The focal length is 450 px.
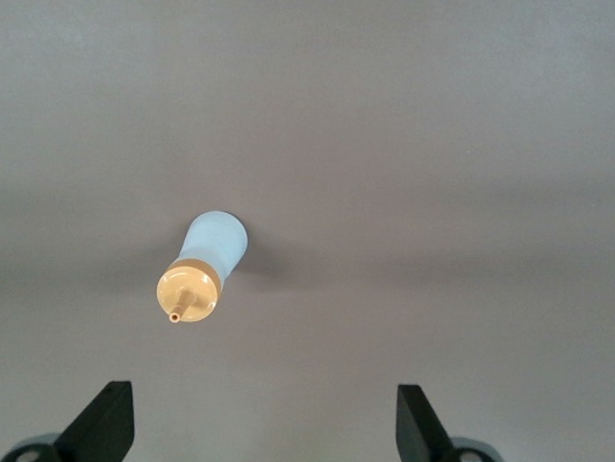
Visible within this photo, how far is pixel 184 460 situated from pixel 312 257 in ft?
1.154

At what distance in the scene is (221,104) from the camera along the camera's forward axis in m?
0.487

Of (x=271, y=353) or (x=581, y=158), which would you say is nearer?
(x=581, y=158)

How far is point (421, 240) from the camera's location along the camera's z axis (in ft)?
1.746

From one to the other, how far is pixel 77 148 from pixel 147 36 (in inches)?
5.83

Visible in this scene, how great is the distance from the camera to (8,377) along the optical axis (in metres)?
0.587

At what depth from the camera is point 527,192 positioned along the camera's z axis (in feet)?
1.695

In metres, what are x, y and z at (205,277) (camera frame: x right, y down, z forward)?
(-0.087, 0.040, 0.382)

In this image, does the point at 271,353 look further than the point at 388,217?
Yes

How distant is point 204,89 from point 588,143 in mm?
428

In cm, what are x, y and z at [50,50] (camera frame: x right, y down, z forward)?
(-27.5, -19.3, 47.1)

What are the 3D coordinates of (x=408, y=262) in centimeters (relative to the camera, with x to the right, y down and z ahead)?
(12.0, 3.7, 54.0)

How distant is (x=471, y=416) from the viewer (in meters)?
0.604

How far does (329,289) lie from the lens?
1.804ft

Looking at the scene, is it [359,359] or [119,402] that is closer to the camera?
[119,402]

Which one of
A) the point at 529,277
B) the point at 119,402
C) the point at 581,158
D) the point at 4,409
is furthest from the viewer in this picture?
the point at 4,409

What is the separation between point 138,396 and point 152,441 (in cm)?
7.5

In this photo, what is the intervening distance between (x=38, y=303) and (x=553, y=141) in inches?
25.29

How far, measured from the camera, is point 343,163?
19.92 inches

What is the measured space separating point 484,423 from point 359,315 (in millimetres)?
236

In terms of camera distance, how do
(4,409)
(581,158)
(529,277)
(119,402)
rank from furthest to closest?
1. (4,409)
2. (529,277)
3. (581,158)
4. (119,402)

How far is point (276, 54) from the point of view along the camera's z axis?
18.61 inches

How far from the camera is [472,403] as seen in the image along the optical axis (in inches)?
23.52
